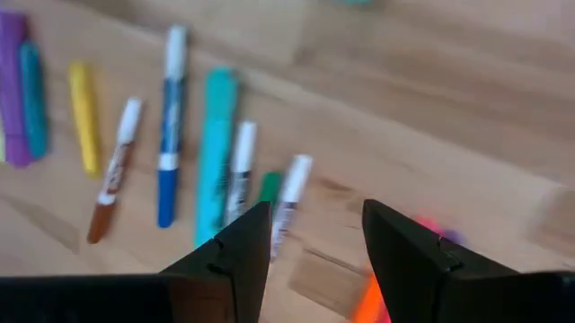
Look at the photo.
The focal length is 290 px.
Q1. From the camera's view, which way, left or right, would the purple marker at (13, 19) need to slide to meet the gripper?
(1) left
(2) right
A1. (2)

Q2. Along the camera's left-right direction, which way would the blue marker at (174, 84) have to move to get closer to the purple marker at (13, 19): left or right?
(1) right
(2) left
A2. (2)

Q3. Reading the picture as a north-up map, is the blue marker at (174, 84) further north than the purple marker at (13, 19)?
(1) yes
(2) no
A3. (2)

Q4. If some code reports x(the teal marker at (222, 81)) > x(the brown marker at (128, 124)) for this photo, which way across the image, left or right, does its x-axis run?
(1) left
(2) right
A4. (2)

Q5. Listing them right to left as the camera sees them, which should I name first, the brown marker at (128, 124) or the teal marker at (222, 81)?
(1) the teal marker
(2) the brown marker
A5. (1)

